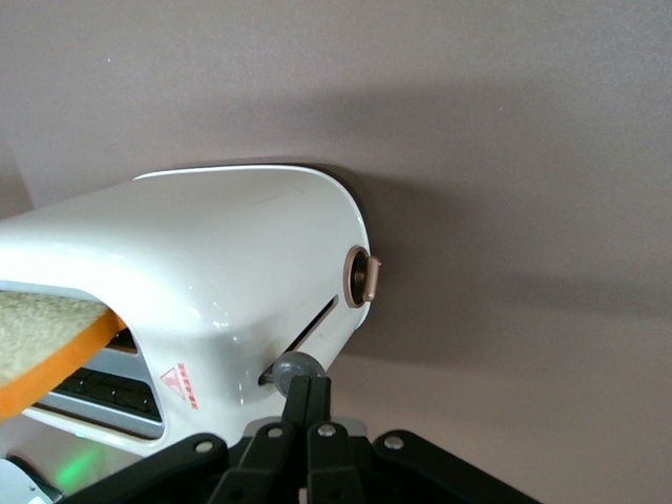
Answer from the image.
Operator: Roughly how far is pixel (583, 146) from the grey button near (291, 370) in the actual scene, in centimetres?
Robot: 19.6cm.
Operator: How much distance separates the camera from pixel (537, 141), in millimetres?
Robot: 229mm.
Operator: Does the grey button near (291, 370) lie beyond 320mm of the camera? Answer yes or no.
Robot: No.
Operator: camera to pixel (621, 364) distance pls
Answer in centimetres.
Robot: 25.8cm.
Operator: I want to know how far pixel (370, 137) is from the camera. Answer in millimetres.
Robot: 266mm.
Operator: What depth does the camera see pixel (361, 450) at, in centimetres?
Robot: 10.6cm.
